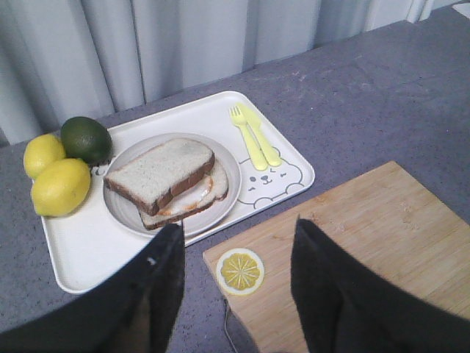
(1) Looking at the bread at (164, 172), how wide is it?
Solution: My estimate is 13.5 centimeters.
